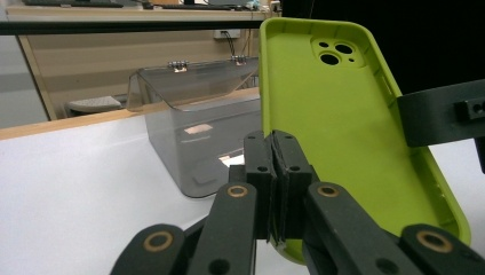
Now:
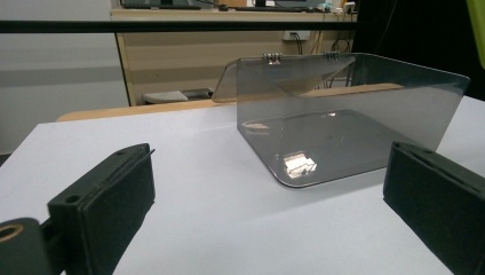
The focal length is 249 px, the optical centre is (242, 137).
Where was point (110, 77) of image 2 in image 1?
[17, 86]
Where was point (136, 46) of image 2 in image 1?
[47, 49]
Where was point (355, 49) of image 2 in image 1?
hidden
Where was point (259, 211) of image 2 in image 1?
hidden
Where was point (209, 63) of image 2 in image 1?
[138, 65]
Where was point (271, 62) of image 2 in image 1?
[177, 70]
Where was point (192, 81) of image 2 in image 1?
[121, 85]
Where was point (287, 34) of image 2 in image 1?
[218, 33]
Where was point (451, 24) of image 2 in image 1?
[357, 23]
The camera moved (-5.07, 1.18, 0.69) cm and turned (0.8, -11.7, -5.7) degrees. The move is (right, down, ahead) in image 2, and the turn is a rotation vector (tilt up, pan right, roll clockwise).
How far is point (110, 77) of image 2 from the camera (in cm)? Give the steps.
Match in image 1: (17, 86)
Lens distortion: small
With the camera's turn undone = (17, 86) rotated by (-0.8, 11.7, 5.7) degrees = (101, 80)
Parallax in x = 101 - 110 = -9 px, too small to triangulate
Depth by eye ≈ 125.7 cm
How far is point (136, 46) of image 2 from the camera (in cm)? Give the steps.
Match in image 1: (47, 49)
Lens distortion: small
With the camera's turn undone = (47, 49) rotated by (-0.8, 11.7, 5.7) degrees = (127, 49)
Parallax in x = 127 - 136 = -9 px, too small to triangulate
Depth by eye ≈ 125.0 cm
